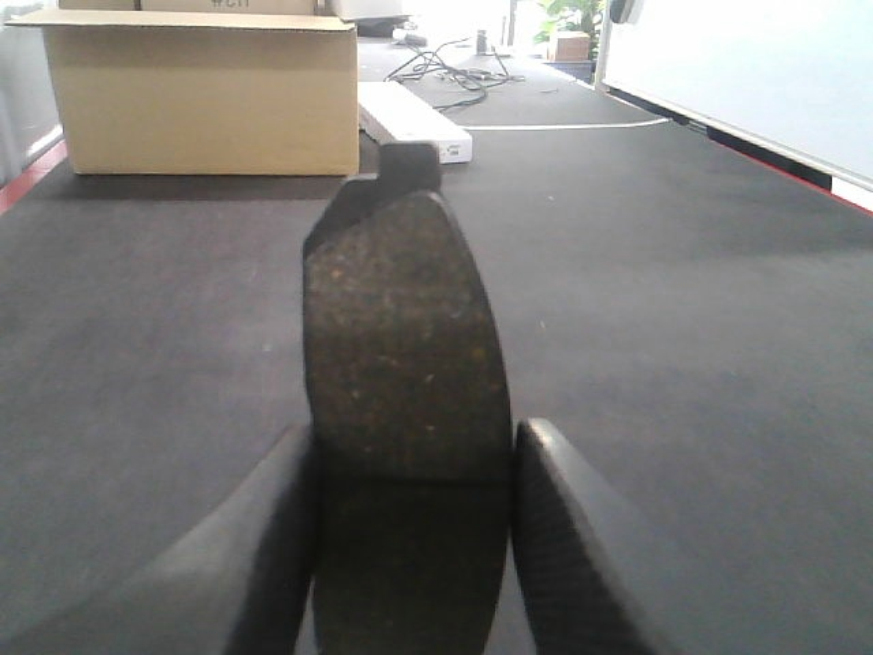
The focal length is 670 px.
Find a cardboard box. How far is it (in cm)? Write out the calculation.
Location: (165, 92)
Edges: (54, 91), (354, 93)
Size in pixels = √((354 - 54)² + (93 - 91)²) = 300 px
True size ≈ 44.0 cm
Depth = focal length · true size / size in pixels = 670 · 44.0 / 300 = 98.3 cm
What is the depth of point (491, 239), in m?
0.886
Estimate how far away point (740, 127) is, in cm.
136.4
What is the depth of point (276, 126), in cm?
106.5
